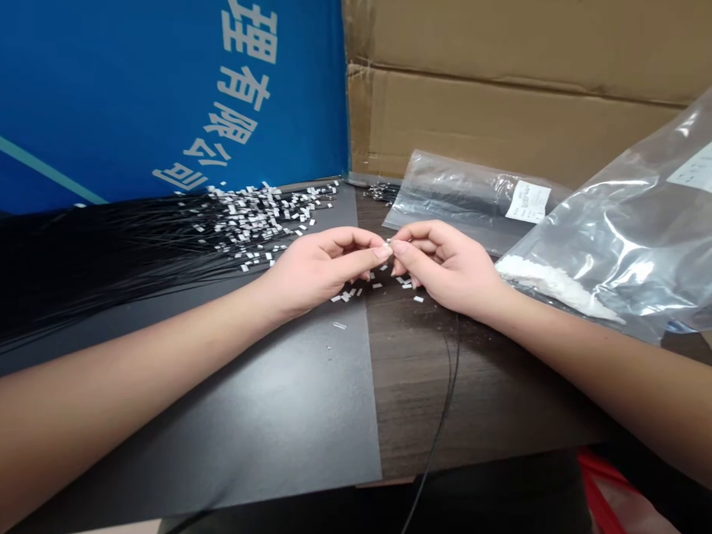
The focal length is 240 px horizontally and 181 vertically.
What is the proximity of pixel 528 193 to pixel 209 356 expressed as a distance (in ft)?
1.394

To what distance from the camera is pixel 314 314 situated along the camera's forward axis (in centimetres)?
26.5

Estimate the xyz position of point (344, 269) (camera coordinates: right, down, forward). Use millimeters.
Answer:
(-9, 3, 204)

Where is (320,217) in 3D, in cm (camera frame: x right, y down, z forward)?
(-4.9, -9.4, 36.1)

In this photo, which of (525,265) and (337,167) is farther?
(337,167)

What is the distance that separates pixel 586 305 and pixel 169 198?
0.518 metres

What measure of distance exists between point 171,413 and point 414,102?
1.506ft

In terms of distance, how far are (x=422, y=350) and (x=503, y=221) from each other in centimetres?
25.0

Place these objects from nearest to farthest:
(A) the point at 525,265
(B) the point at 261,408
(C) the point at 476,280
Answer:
1. (C) the point at 476,280
2. (B) the point at 261,408
3. (A) the point at 525,265

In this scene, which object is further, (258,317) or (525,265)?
(525,265)

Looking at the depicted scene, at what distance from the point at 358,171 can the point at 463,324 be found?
320 mm

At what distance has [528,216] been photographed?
30.0 centimetres

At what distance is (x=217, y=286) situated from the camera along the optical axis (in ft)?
0.992

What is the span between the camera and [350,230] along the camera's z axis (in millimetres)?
228

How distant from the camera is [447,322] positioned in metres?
0.250

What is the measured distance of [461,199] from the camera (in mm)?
323

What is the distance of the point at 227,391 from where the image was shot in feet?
0.743

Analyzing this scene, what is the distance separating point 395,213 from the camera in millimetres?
342

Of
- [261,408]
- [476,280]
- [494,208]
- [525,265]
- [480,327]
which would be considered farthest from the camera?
[494,208]

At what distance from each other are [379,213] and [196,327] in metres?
0.279

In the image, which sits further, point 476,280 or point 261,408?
point 261,408

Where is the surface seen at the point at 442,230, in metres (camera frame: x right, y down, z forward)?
(0.075, -0.042, 0.202)

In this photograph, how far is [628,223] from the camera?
0.225 m
